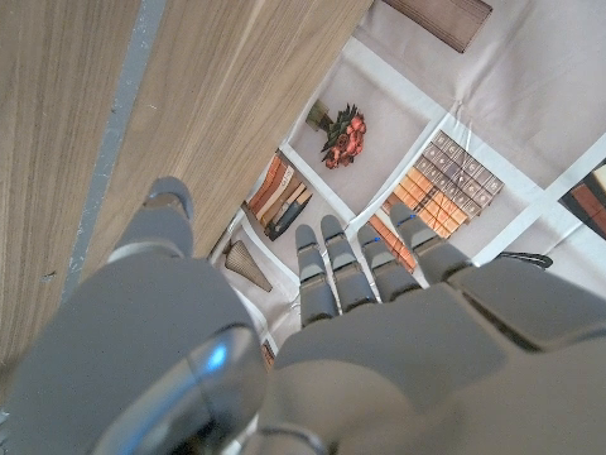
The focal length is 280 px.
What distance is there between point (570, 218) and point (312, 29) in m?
0.38

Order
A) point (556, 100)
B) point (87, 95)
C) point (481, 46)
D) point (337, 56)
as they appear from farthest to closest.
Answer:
point (337, 56) > point (481, 46) > point (556, 100) > point (87, 95)

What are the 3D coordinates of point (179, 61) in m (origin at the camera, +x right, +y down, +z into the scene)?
(-0.127, -0.159, 0.304)

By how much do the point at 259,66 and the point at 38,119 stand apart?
0.761 ft

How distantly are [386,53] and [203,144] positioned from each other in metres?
0.29

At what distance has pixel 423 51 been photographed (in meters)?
0.38

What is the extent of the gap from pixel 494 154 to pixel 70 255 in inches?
22.92

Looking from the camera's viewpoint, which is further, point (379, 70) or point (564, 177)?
point (379, 70)

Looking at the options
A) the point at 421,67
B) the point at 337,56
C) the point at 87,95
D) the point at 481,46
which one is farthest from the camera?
the point at 337,56

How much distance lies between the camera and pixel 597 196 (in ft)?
0.96

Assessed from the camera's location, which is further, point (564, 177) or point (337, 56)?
point (337, 56)

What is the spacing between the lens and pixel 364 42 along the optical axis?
0.42 meters

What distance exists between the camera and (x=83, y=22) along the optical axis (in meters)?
0.24

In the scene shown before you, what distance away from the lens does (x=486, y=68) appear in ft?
1.11

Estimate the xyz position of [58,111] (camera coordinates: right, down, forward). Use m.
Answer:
(-0.221, -0.096, 0.271)

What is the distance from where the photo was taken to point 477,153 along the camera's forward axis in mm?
354

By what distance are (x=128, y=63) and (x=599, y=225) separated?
0.51 m

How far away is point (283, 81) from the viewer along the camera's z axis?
1.365 feet

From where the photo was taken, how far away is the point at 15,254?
0.35 m

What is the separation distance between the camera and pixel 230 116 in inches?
15.96

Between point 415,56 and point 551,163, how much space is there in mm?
210

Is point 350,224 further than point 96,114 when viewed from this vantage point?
Yes

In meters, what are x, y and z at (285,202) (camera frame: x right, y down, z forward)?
(-0.031, -0.043, 0.542)
